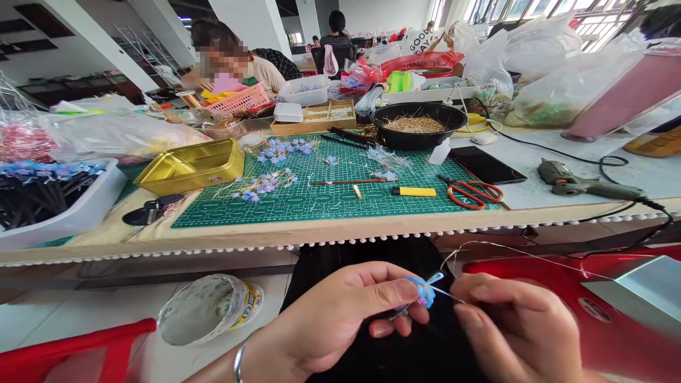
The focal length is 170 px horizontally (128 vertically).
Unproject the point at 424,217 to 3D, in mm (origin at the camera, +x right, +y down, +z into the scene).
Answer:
(135, 57, 290)

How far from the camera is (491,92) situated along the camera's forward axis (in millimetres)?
518

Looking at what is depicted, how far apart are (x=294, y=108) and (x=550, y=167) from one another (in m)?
0.732

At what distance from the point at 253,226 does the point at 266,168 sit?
0.220m

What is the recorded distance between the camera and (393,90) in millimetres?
558

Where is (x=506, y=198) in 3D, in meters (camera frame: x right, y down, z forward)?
(0.289, 0.014, 0.301)

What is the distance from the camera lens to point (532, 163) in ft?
1.218

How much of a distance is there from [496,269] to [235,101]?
1.454m

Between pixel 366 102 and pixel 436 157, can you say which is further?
pixel 366 102

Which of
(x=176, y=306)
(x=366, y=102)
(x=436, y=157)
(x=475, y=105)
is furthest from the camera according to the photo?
(x=176, y=306)

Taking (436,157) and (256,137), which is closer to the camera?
(436,157)

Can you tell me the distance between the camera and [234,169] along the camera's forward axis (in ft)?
1.333

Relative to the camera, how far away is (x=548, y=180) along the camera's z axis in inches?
12.48

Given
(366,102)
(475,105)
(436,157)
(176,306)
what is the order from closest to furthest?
1. (436,157)
2. (366,102)
3. (475,105)
4. (176,306)

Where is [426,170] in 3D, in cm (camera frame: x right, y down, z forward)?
(18.5, -6.7, 38.5)

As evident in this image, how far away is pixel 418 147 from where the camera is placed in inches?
18.11

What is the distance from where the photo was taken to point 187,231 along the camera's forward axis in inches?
12.20

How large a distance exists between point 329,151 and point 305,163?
8.6 cm

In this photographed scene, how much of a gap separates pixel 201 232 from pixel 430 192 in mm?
439

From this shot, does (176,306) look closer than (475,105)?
No

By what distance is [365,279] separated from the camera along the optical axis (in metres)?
0.151

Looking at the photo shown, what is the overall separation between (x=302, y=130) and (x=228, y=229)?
0.472 metres

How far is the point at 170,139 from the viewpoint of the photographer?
1.616ft
